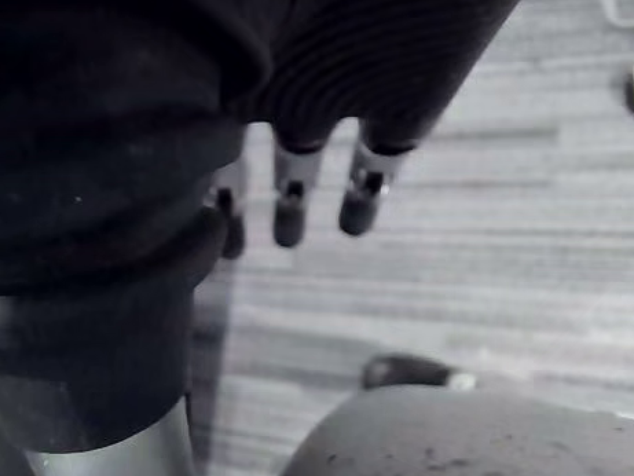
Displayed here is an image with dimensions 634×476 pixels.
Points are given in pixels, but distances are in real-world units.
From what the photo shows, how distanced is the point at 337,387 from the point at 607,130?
457 millimetres

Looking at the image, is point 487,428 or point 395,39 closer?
point 395,39

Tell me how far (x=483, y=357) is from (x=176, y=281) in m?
0.544

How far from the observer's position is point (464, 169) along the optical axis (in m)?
0.586

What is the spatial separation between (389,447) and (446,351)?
50.1 centimetres

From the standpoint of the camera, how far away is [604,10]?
597 millimetres

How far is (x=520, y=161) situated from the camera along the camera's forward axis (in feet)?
1.885

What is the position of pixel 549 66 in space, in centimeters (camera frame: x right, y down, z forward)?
(28.9, -21.4, 59.4)

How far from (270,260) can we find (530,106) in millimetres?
390

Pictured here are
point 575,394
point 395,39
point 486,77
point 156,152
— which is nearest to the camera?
point 156,152

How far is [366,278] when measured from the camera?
582 mm

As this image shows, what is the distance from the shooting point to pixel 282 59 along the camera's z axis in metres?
0.079

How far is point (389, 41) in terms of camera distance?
0.078 m

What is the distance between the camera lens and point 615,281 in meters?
0.528

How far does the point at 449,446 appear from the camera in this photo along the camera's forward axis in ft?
0.268

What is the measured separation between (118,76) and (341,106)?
57 mm

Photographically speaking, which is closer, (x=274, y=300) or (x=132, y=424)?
(x=132, y=424)

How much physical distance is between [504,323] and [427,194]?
0.189 metres

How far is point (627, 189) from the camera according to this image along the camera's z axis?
0.547 m

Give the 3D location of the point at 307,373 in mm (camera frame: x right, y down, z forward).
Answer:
(-13, 190, 570)

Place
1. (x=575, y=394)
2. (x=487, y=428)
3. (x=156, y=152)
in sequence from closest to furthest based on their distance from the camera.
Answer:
(x=156, y=152) → (x=487, y=428) → (x=575, y=394)

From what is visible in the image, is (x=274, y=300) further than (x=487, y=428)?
Yes

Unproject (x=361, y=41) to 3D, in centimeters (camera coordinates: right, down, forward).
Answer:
(0.7, -3.4, 7.7)
